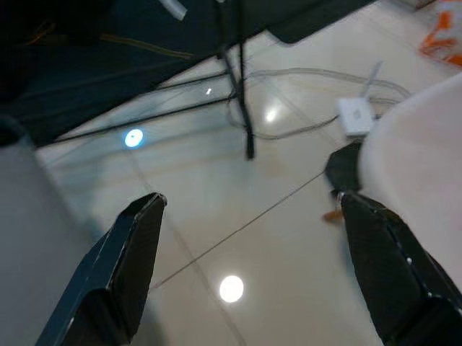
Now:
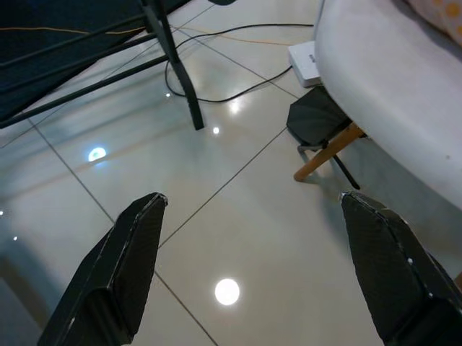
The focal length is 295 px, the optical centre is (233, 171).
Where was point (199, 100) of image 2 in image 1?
[253, 132]
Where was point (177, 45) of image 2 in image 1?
[244, 78]
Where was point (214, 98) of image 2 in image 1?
[267, 132]
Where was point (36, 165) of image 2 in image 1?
[112, 163]
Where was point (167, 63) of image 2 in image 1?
[231, 93]
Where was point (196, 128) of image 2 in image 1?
[247, 158]
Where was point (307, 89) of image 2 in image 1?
[347, 141]
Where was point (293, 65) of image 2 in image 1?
[340, 115]
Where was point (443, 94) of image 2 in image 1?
[449, 216]
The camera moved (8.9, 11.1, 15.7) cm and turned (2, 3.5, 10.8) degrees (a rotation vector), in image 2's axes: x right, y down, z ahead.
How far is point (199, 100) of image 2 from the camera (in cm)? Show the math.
Match in image 1: (253, 132)
Lens distortion: small
With the camera's turn undone = (253, 132) rotated by (-2, -3.5, -10.8) degrees = (228, 141)
Disparity in y = 141 − 100 = 41 px
Pixels from centre = 141 − 171 = -30 px
Depth = (focal length × move down − pixels from centre × move ahead) / disparity = (295 × 11.1 − (-30) × 15.7) / 41 = (3274.5 − (-471)) / 41 = 3745.5 / 41 = 91.4 cm
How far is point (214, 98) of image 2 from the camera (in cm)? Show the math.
Match in image 1: (267, 132)
Lens distortion: small
With the camera's turn undone = (267, 132) rotated by (-2, -3.5, -10.8) degrees = (242, 139)
Disparity in y = 139 − 98 = 41 px
Pixels from centre = 139 − 171 = -32 px
Depth = (focal length × move down − pixels from centre × move ahead) / disparity = (295 × 11.1 − (-32) × 15.7) / 41 = (3274.5 − (-502.4)) / 41 = 3776.9 / 41 = 92.1 cm
